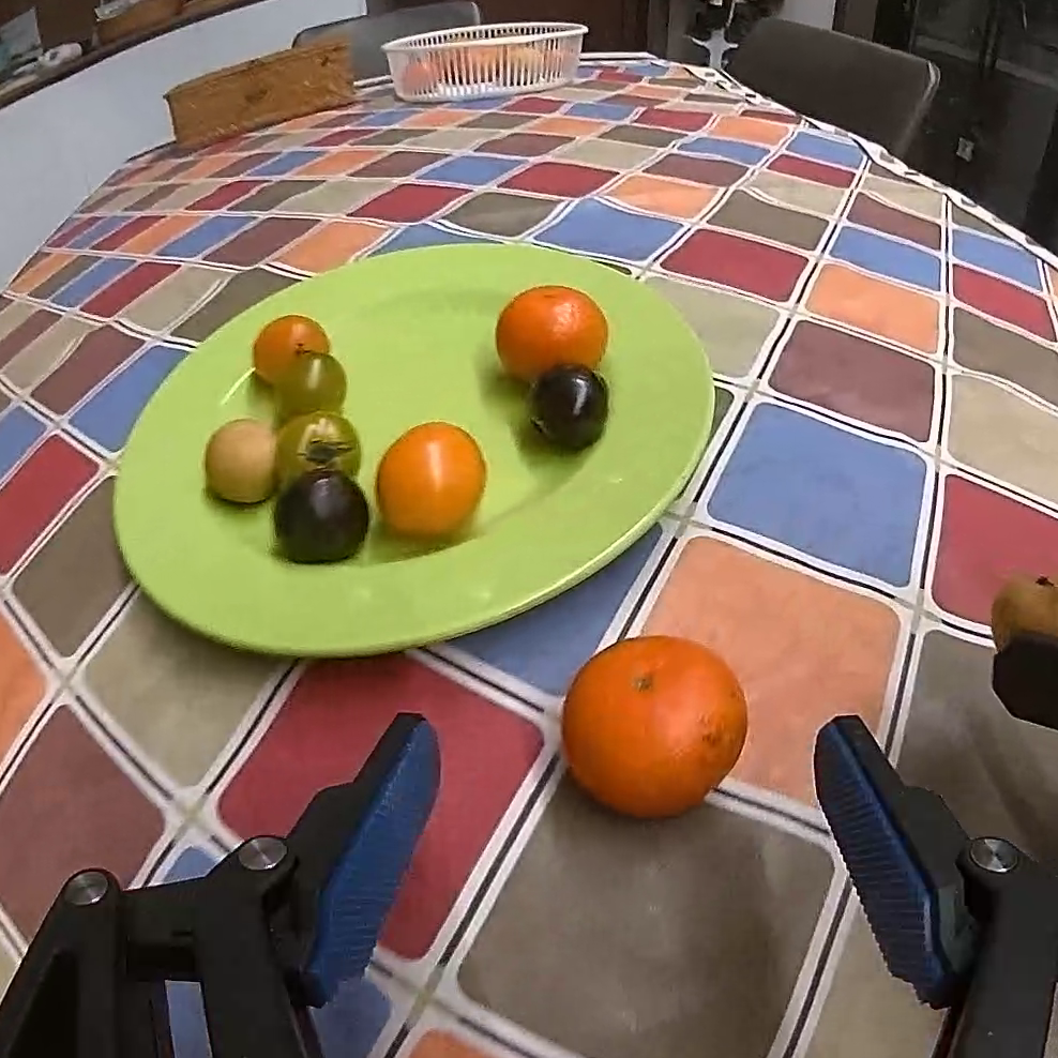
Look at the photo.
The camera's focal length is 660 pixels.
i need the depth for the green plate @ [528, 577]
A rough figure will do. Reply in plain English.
Looks like 6 inches.
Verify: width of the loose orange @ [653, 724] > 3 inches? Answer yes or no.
no
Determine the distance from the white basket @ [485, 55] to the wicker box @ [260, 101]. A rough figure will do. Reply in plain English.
Close to 12 inches.
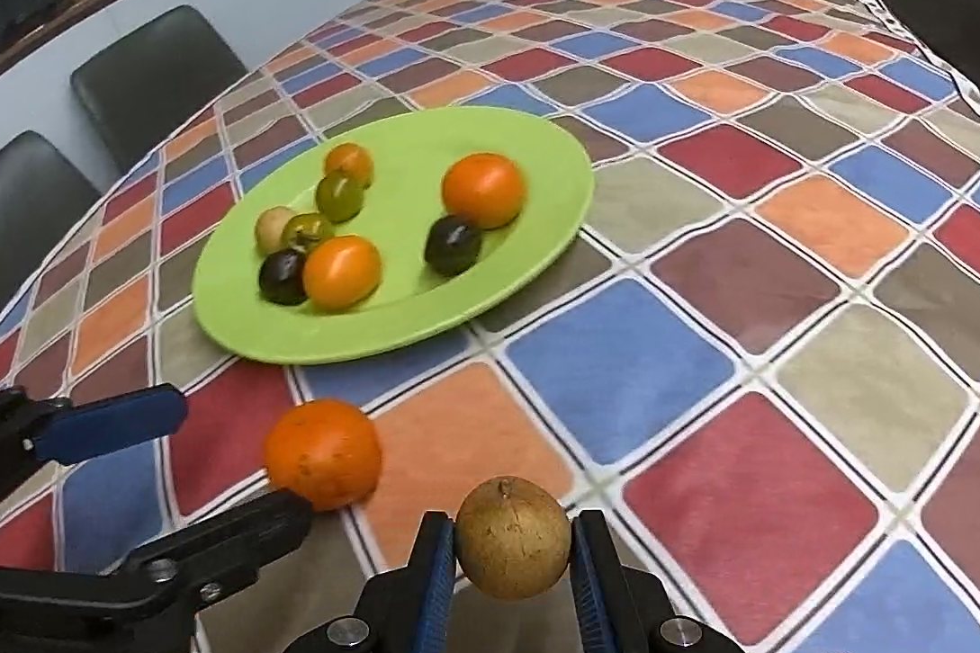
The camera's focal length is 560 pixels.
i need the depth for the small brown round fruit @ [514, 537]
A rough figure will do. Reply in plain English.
Looks like 4 inches.
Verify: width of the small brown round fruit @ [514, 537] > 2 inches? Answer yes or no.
no
